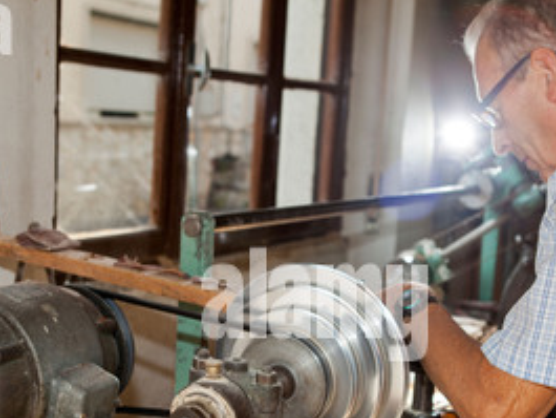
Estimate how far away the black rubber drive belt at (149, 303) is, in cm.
146.5
